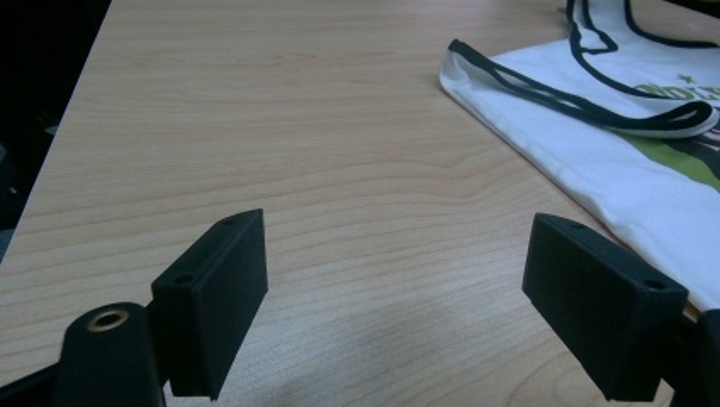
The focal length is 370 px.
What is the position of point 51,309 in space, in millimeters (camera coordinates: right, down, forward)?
(-106, 36, 126)

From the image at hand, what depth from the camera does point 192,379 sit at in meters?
0.067

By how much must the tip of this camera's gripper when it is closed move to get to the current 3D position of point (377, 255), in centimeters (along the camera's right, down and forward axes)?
(-0.2, 1.4, 4.3)

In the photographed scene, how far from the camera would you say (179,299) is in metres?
0.063

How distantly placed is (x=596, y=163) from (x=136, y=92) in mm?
289

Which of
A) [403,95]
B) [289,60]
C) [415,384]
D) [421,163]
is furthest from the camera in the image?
[289,60]

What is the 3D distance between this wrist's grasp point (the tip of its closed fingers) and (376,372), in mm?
49

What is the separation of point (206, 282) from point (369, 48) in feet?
1.005

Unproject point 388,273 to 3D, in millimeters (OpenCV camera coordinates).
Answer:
(11, 28, 149)

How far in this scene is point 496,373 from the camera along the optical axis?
0.405ft

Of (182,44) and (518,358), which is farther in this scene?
(182,44)

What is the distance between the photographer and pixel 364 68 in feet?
0.967

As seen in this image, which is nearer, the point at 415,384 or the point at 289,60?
the point at 415,384

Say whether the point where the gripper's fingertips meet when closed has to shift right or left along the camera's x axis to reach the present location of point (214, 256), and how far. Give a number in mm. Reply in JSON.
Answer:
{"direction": "left", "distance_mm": 38}

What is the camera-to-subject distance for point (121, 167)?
18.2 cm

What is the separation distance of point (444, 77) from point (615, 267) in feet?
0.764

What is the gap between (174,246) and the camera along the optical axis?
15.0 centimetres

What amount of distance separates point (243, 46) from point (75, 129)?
149 millimetres

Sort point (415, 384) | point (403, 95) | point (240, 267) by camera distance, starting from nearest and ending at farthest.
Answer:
point (240, 267) < point (415, 384) < point (403, 95)

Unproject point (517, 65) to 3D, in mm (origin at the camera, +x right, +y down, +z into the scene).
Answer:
(129, -114, 302)

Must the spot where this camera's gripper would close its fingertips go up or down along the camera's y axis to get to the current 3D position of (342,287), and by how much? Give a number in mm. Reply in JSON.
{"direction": "down", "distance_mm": 25}

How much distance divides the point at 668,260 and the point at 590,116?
0.128 metres

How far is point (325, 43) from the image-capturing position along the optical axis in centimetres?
32.8

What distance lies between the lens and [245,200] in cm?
17.3

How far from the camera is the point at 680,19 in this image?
51.1cm

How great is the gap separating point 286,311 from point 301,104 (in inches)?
6.01
